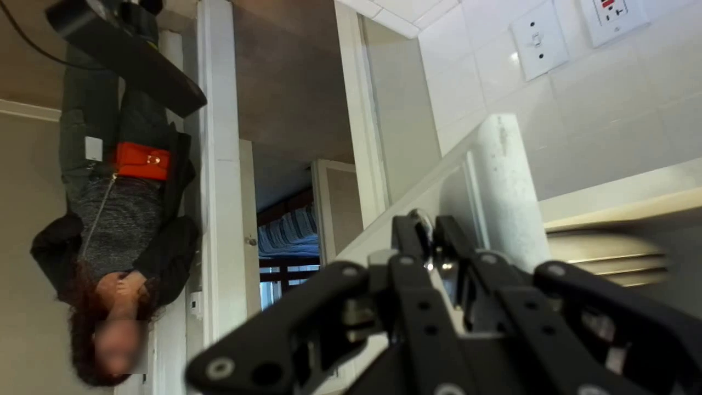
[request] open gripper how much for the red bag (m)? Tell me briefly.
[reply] Around 0.12 m across.
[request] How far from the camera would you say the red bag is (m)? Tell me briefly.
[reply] 1.52 m.
